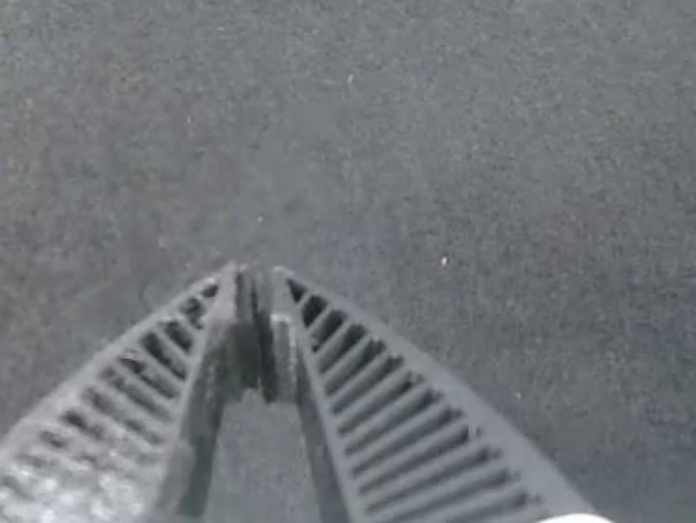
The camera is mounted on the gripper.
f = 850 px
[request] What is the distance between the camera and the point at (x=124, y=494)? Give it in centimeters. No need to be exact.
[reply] 9 centimeters
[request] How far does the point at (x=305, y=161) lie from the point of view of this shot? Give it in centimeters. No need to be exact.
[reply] 19 centimeters
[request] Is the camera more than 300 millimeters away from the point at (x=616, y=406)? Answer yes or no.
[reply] no
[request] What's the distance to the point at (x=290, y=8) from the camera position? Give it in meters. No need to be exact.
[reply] 0.20 meters
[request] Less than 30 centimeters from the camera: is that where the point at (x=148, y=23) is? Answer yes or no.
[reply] yes
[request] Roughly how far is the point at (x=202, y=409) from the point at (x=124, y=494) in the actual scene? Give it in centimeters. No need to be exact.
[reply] 2 centimeters
